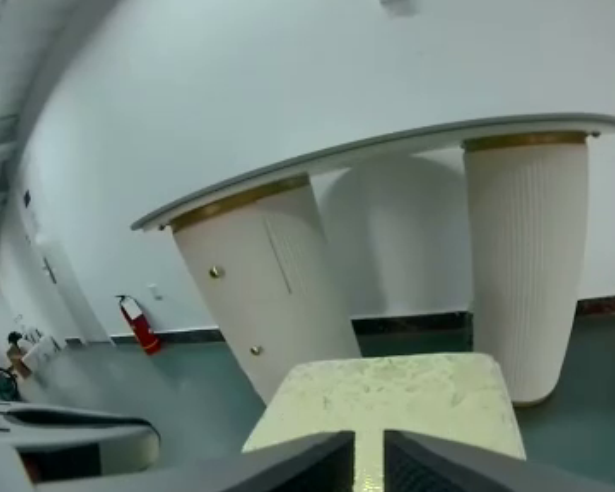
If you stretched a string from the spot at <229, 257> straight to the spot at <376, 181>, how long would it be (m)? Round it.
0.60

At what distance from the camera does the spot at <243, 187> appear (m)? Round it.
0.51

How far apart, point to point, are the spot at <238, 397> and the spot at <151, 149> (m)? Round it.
1.32

